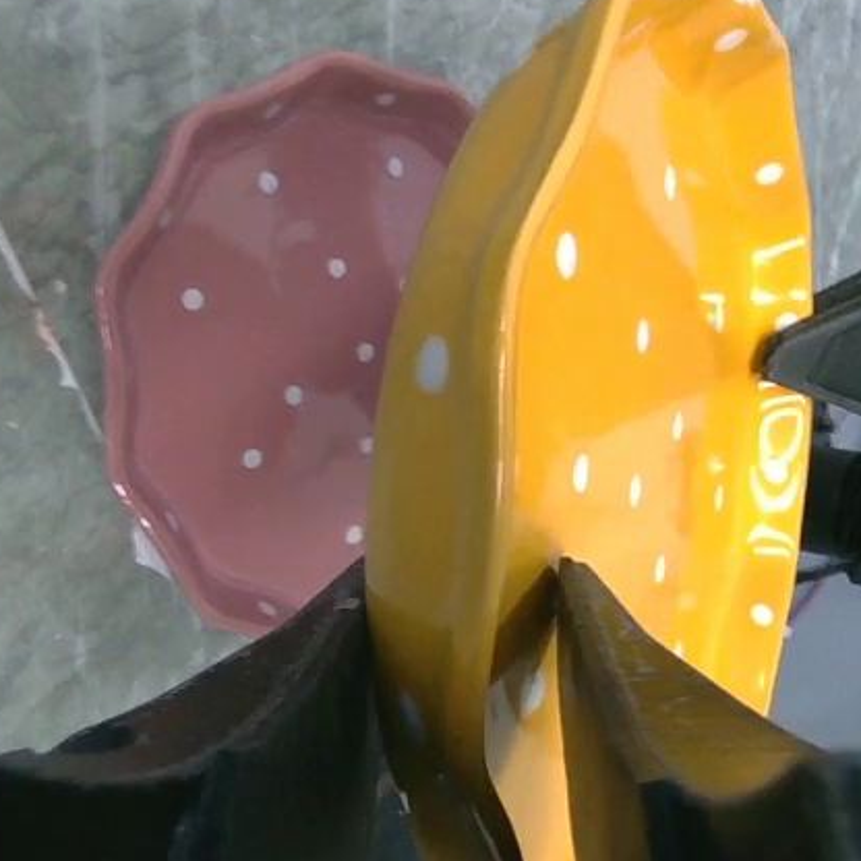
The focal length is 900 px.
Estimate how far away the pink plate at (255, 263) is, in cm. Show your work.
True span ≈ 16.4 cm
Opposite edges: (184, 591), (321, 54)
Span in pixels = √((321 - 184)² + (591 - 54)²) = 554 px
Depth = focal length · true span / span in pixels = 900 · 16.4 / 554 = 26.6 cm
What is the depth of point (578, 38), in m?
0.111
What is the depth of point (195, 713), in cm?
8.1
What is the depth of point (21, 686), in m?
0.247
